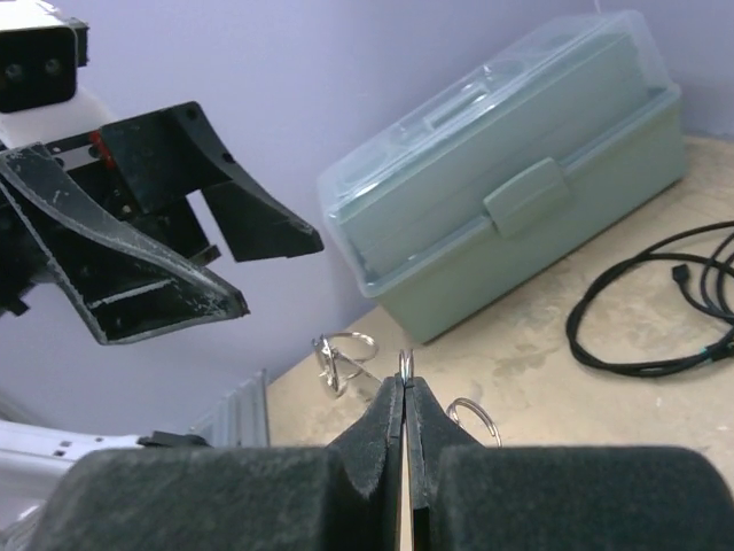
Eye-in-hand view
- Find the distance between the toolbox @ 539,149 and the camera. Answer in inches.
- The toolbox @ 539,149 sits about 21.5 inches away.
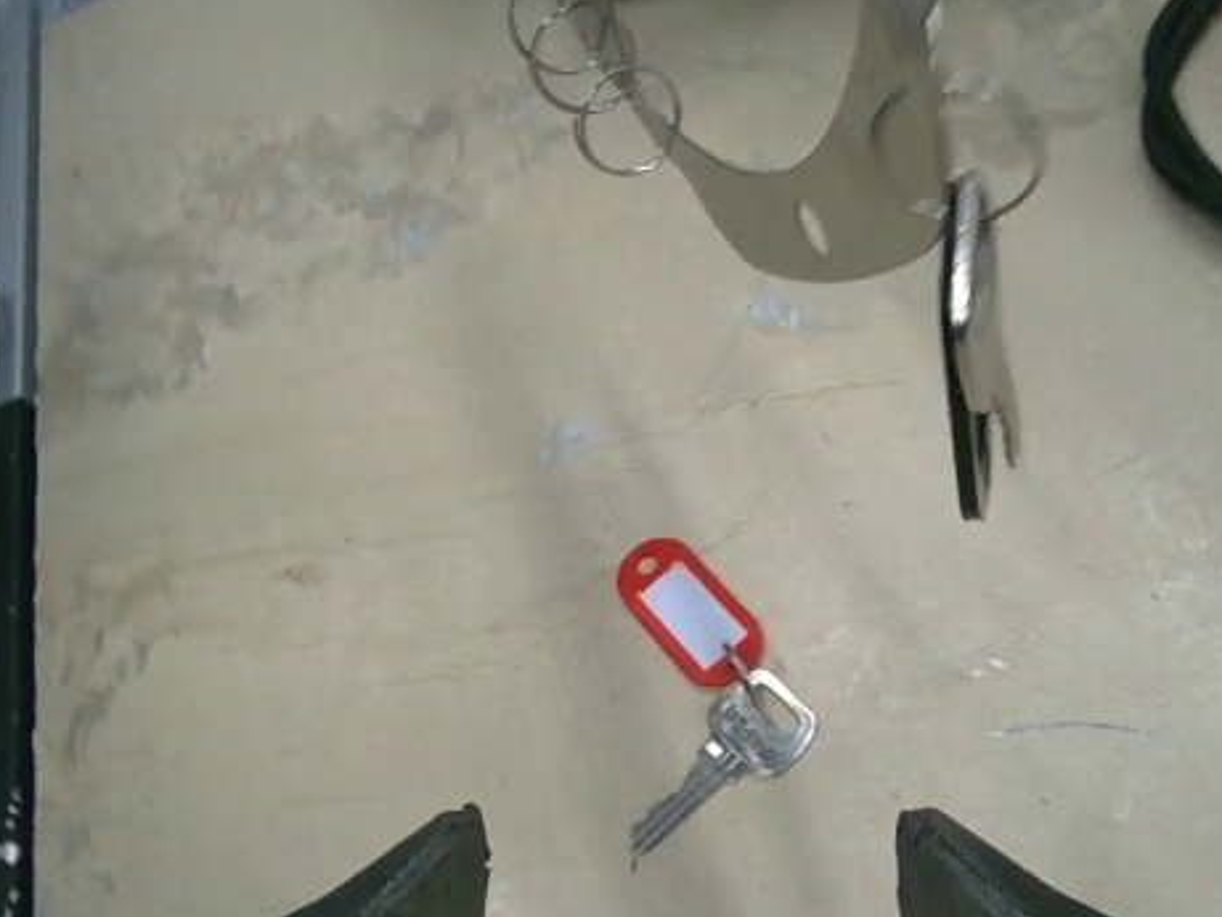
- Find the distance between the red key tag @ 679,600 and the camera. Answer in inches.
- The red key tag @ 679,600 sits about 11.6 inches away.
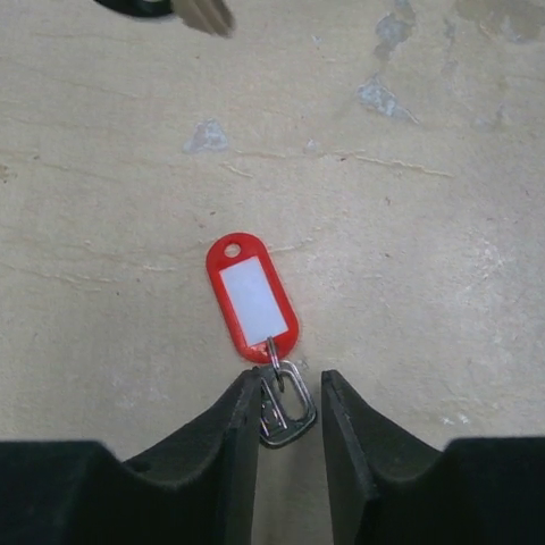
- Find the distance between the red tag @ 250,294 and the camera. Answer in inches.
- The red tag @ 250,294 sits about 6.5 inches away.
